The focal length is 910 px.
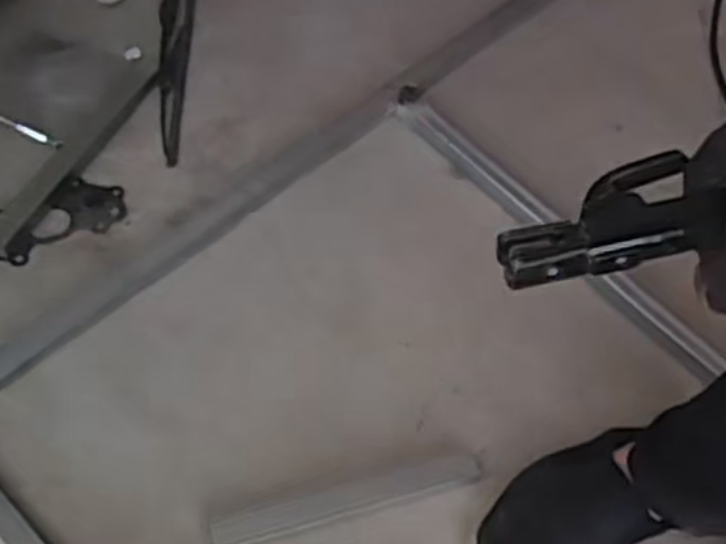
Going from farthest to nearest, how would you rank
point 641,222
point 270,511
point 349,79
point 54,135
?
point 349,79
point 54,135
point 270,511
point 641,222

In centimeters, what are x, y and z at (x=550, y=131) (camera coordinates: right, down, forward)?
(21.3, -16.0, 104.8)

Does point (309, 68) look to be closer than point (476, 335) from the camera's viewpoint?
No

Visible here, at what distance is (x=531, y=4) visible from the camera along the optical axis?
1129 millimetres

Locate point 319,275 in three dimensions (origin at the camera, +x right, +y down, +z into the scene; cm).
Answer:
(-4.3, 0.4, 90.9)

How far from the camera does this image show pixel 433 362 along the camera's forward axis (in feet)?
2.916

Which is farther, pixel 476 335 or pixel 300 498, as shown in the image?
pixel 476 335

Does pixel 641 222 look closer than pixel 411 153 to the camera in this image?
Yes

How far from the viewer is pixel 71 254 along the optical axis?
0.883 m

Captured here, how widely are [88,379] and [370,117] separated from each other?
41.2 centimetres

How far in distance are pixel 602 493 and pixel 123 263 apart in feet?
1.616

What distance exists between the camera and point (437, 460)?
816 millimetres

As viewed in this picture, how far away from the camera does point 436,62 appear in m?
1.054

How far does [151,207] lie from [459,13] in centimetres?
44.7

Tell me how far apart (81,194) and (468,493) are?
1.590 feet

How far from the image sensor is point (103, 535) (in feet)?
2.458

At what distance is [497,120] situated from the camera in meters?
1.042

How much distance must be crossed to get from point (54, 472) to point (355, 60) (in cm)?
56.1

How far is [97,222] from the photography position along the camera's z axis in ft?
2.983

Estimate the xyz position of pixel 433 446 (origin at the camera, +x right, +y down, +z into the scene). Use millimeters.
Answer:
(64, 160, 830)

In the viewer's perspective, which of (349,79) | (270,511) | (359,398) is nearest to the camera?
(270,511)

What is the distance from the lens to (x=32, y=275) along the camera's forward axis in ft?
2.823

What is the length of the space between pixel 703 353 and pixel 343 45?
529 mm
